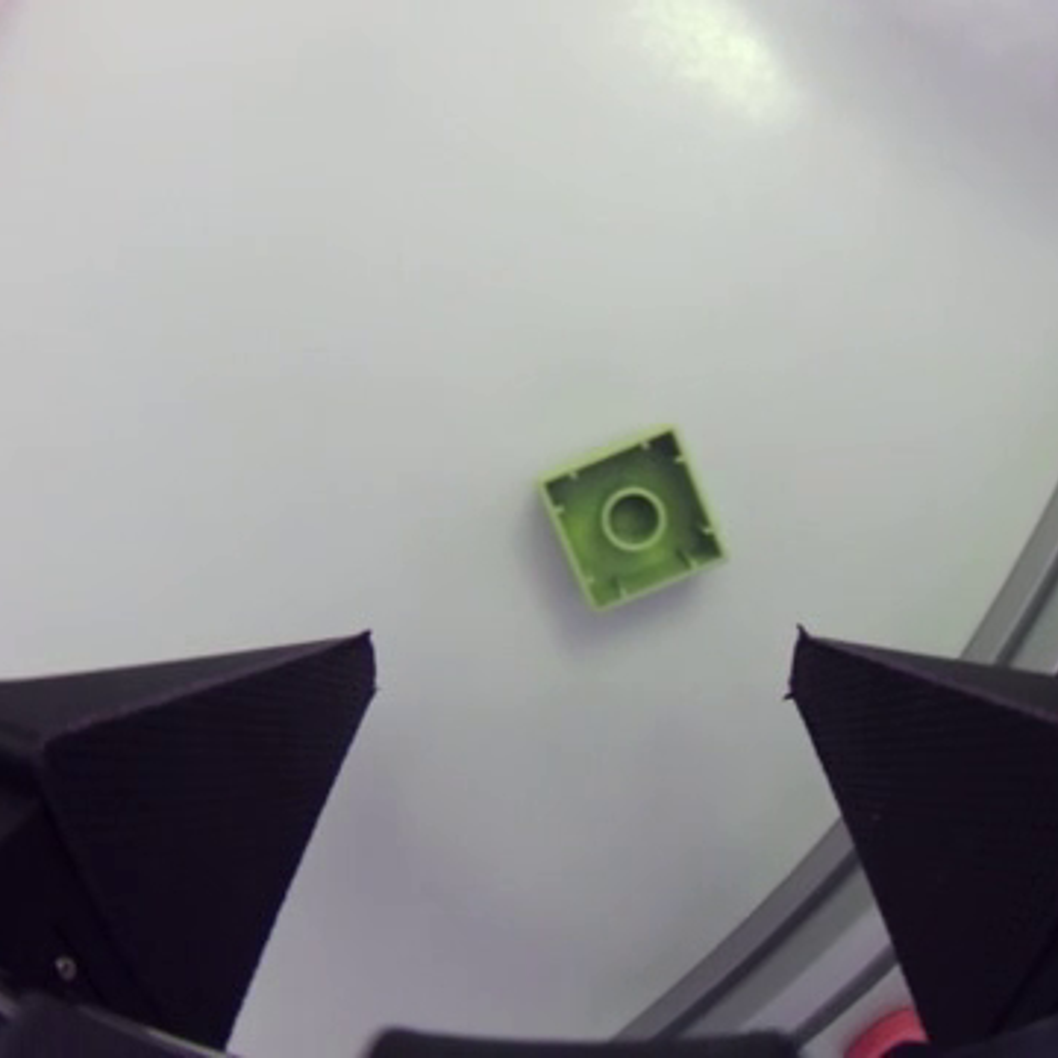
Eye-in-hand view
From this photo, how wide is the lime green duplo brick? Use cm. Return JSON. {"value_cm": 3.1}
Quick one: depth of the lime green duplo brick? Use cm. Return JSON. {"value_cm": 14.4}
